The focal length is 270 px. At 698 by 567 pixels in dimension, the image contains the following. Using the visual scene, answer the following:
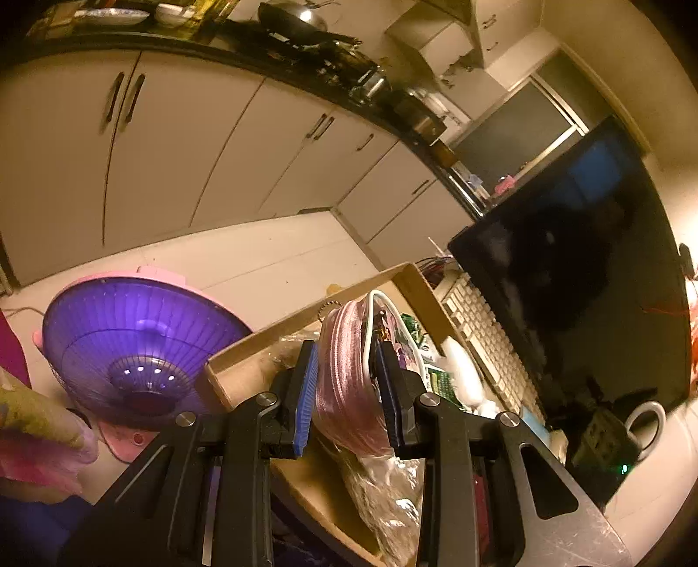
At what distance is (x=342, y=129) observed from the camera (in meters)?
1.059

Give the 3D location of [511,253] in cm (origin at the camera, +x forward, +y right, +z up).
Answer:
(42.0, 29.9, 5.9)

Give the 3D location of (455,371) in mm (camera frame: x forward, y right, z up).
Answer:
(249, 112, -87)

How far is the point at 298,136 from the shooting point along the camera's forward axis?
3.029ft

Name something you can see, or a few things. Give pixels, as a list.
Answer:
- clear zip pouch [349,370]

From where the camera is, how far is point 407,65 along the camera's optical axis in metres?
1.366

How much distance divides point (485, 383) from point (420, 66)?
1884 millimetres

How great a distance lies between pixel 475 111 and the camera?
1.577 m

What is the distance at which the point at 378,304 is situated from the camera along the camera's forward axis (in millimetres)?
150

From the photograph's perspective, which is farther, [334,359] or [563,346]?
[563,346]

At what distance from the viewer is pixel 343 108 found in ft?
3.036

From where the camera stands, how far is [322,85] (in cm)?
76.4

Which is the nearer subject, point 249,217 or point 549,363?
point 549,363

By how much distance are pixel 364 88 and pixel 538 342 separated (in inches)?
65.17

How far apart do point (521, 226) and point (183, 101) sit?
80.0cm

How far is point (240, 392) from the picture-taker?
154 millimetres

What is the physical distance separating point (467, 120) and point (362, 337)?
219.8 centimetres

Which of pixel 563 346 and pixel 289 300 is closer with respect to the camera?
pixel 563 346
